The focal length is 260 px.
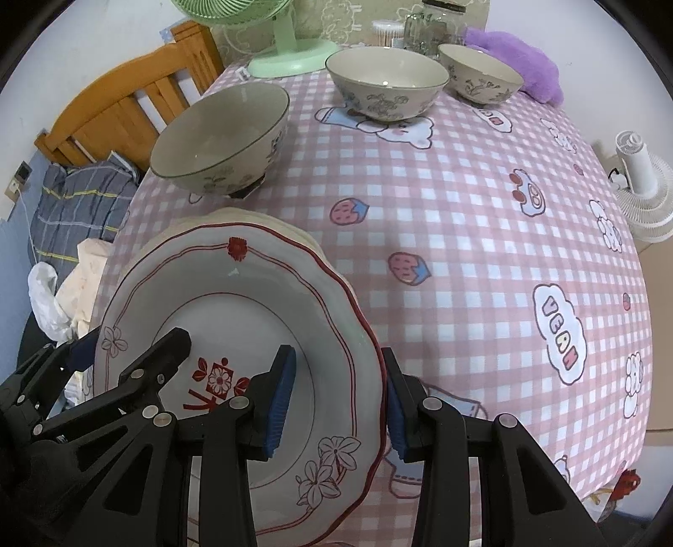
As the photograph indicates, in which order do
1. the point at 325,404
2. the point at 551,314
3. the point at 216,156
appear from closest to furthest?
the point at 325,404 < the point at 551,314 < the point at 216,156

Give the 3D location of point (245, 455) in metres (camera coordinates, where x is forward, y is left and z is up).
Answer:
(0.063, 0.027, -0.050)

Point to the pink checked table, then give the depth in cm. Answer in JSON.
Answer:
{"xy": [484, 236], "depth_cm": 19.2}

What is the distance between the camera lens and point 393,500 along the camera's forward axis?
13.3 centimetres

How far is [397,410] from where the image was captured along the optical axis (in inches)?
3.12

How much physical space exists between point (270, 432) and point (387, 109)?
257 mm

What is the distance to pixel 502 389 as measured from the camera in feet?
0.499

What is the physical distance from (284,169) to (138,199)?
19.2 centimetres

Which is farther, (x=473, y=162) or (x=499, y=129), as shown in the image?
(x=499, y=129)

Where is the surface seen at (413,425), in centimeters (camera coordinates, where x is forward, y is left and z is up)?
(7.1, -2.5, -4.3)

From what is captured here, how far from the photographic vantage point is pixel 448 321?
0.564 feet

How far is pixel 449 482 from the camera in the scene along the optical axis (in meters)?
0.045

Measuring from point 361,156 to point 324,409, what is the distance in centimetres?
21.8

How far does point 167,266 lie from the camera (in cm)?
13.5

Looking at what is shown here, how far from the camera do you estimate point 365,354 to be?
4.02 inches

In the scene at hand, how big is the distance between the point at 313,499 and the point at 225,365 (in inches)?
3.28

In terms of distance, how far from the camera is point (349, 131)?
24.0 cm

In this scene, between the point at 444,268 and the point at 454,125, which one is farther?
the point at 454,125
